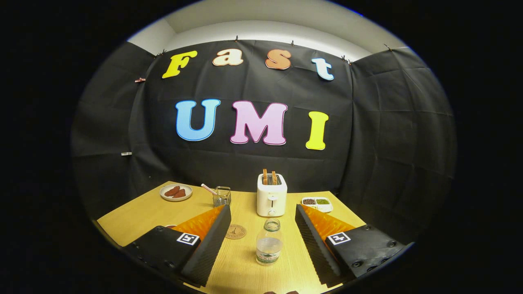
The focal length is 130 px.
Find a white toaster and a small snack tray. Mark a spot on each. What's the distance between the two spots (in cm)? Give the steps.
White toaster: pixel (271, 197), depth: about 48.8 cm
Small snack tray: pixel (324, 207), depth: about 55.3 cm
Gap in the image plane: about 28.3 cm
Depth gap = 55.3 - 48.8 = 6.5 cm
Distance = sqrt(gap in the image plane^2 + depth gap^2) = sqrt(28.3^2 + 6.5^2) = 29.0 cm
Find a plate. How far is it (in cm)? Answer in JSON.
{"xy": [171, 186], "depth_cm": 64.5}
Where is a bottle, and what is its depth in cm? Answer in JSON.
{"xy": [269, 240], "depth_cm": 21.1}
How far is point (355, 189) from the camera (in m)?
0.814
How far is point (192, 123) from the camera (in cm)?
75.1
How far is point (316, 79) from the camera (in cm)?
80.0
